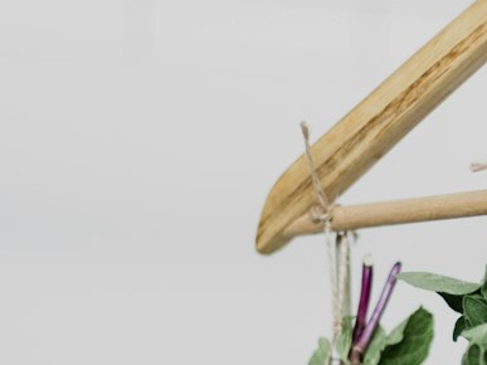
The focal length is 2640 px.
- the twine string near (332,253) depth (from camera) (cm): 84
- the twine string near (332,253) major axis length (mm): 77
